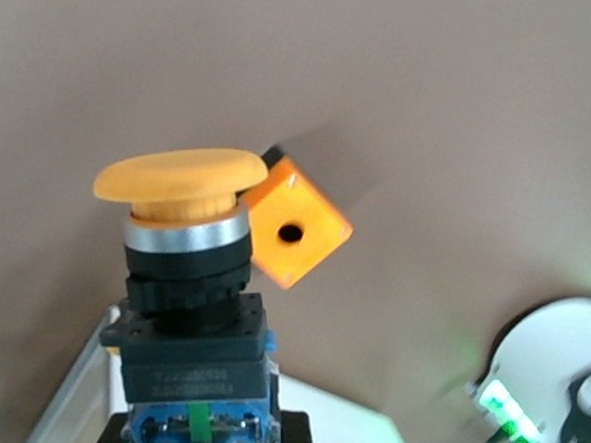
Q: Tell me: the surface at <332, 152> or the surface at <540, 425>, which is nearer the camera?
A: the surface at <332, 152>
Q: Measure how far the surface at <559, 2> and the surface at <577, 431> are from each other. Answer in centimeters. Spell it out.
A: thirty-eight centimetres
Q: If I'm looking through this camera, how far away is the surface at <577, 431>? Answer in centimeters. Spell it out.
A: fifty-seven centimetres
Q: How far off is the surface at <33, 429> from whoever took this picture? Answer in centimeters. Spell it out.
A: fifty-nine centimetres
Q: Checking: how far is the surface at <540, 425> from the surface at <33, 429>? Answer in centimeters. Spell it out.
A: fifty-one centimetres
Q: Give me the depth of the surface at <354, 209>. Answer in centimeters. Spell it out.
A: fifty-five centimetres
Q: camera to the surface at <190, 121> distance pls
Answer in centimeters. Spell it out.
A: forty-eight centimetres
